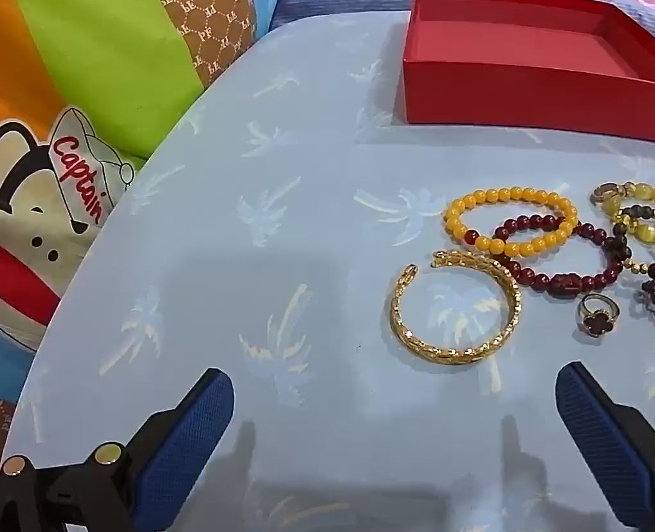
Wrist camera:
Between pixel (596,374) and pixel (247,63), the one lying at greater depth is pixel (247,63).
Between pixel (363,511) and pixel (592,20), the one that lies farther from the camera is pixel (592,20).
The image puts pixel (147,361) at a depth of 186 mm.
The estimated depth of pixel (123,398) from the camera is 175 mm.
